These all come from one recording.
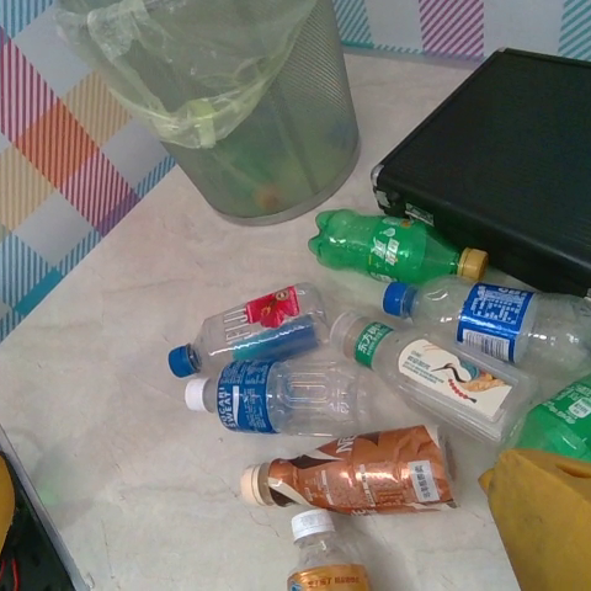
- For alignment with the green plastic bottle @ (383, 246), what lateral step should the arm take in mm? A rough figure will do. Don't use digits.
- right: one hundred twenty-three millimetres
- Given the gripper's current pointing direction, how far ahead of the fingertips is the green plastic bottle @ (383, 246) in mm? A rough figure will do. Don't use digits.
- three hundred thirty-nine millimetres
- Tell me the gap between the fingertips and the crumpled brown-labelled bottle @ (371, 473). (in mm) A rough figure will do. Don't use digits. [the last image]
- two hundred sixty-eight millimetres
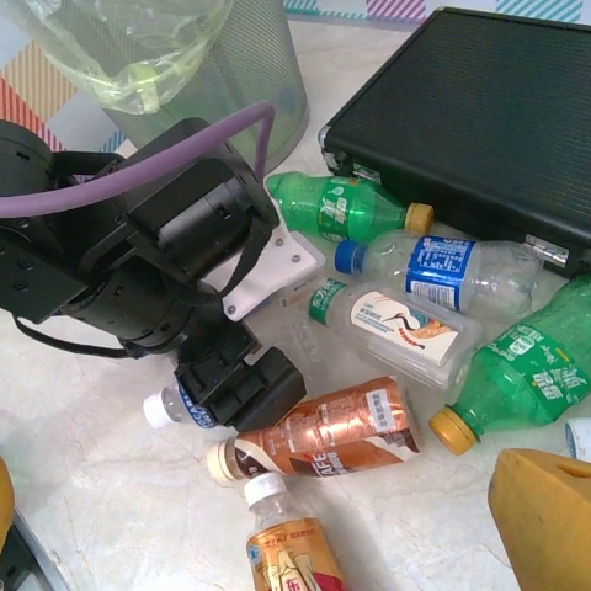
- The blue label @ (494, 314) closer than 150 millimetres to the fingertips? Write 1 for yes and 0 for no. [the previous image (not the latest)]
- 0
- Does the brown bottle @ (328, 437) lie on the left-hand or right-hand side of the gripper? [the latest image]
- right
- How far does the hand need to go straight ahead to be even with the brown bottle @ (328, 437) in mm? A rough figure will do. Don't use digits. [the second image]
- one hundred ninety millimetres
